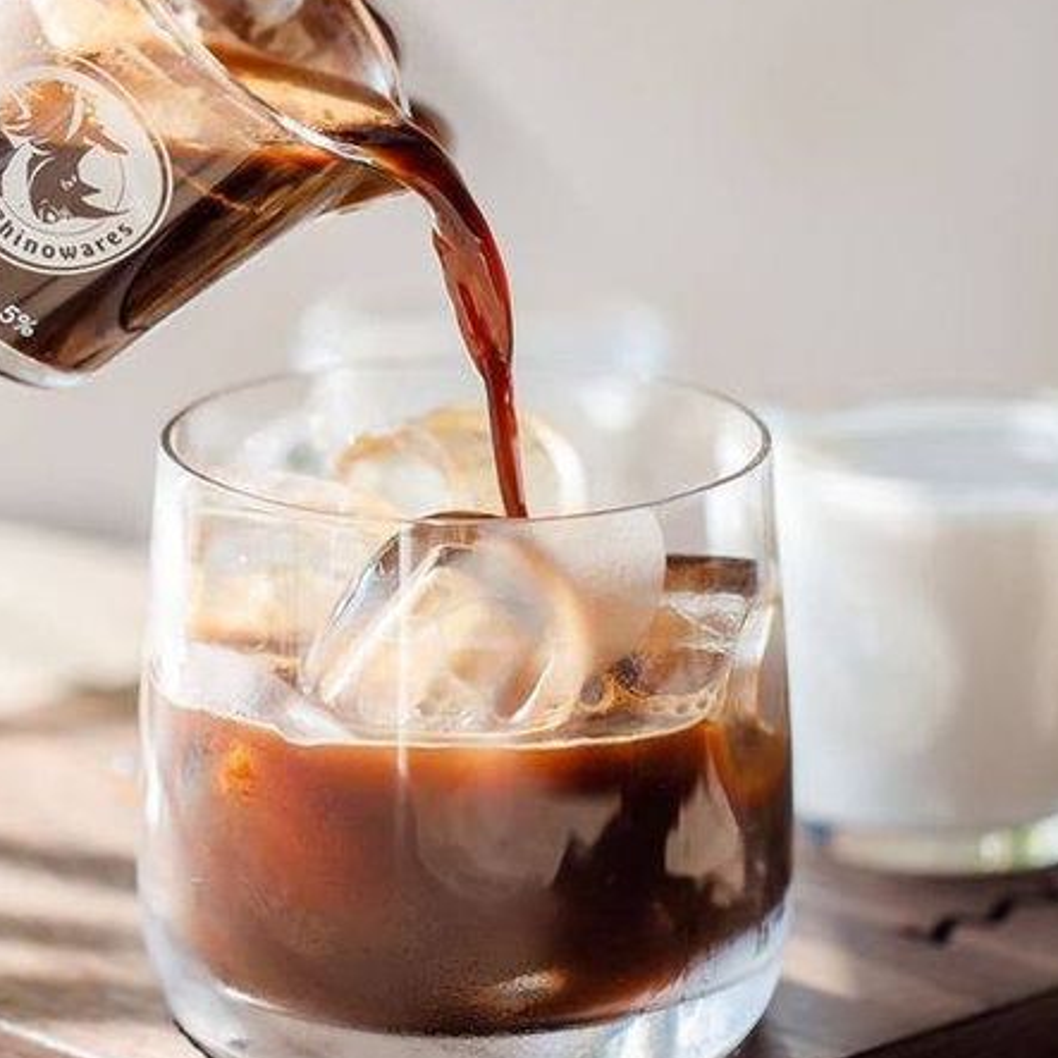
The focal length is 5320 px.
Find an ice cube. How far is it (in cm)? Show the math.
Position in the image: (454, 636)
Opposite edges: (304, 662), (586, 612)
Size in pixels = sqrt((586 - 304)**2 + (662 - 612)**2) = 286 px
True size ~ 3.5 cm
Distance = focal length * true size / size in pixels = 5320 * 3.5 / 286 = 65.1 cm
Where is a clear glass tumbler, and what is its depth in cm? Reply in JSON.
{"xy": [462, 748], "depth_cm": 64.6}
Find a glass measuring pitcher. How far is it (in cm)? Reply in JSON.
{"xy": [113, 106], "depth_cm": 63.3}
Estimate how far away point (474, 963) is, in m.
0.654
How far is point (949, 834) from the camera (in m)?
0.767
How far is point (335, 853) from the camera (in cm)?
65.4
